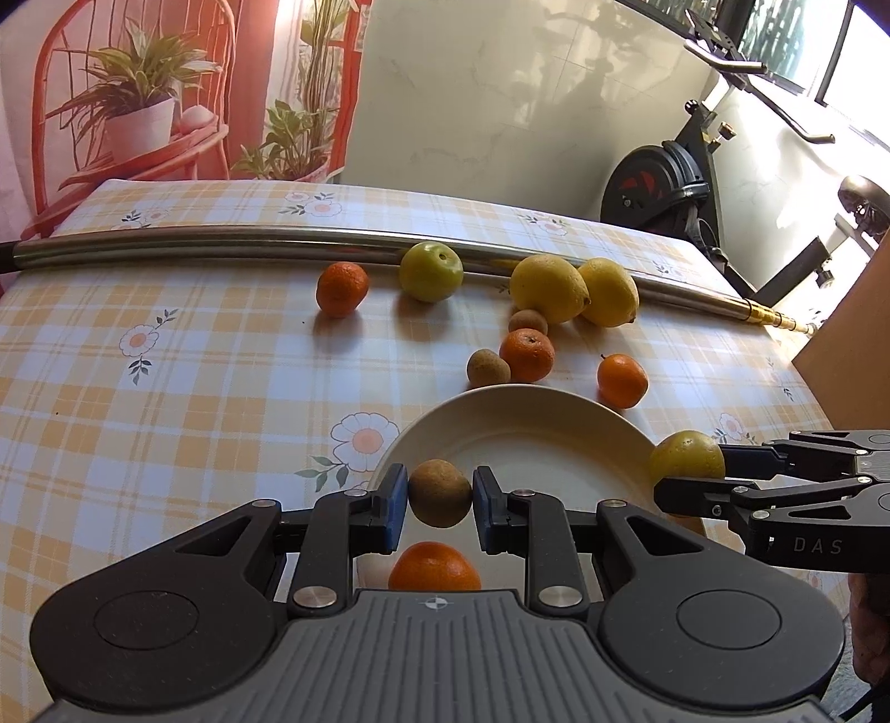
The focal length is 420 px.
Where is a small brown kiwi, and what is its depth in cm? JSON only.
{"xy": [486, 370], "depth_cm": 26.2}
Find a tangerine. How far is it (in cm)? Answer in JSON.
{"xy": [341, 290], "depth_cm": 26.6}
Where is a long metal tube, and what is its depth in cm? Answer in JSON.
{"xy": [165, 242], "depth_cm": 27.9}
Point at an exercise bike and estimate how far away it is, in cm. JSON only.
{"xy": [662, 189], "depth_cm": 107.1}
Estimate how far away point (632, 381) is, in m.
0.27
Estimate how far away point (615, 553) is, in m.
0.07
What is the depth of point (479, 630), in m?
0.05
